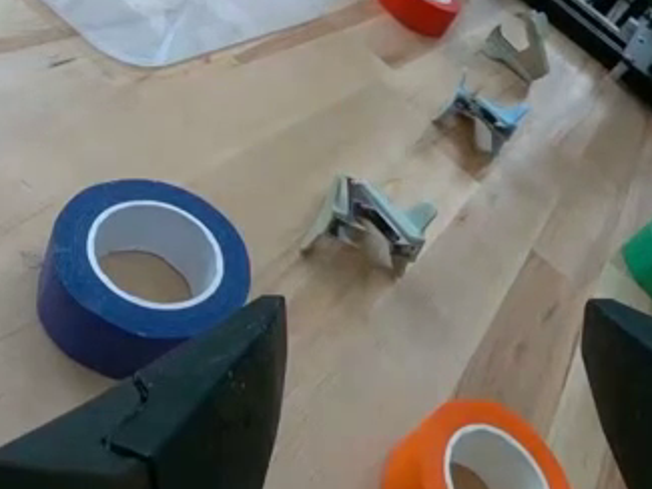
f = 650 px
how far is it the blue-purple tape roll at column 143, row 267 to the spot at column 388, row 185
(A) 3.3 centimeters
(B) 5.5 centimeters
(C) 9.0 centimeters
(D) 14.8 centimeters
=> D
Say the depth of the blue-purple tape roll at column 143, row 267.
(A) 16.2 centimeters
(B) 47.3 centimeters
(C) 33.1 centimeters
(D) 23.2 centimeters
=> D
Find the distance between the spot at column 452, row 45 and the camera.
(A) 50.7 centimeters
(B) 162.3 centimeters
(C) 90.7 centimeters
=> A
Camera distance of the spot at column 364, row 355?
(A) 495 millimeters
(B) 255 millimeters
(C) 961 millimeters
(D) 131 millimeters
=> B
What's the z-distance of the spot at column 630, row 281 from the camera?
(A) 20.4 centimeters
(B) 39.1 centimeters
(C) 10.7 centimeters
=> B
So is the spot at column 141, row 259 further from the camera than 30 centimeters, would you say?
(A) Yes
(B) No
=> B
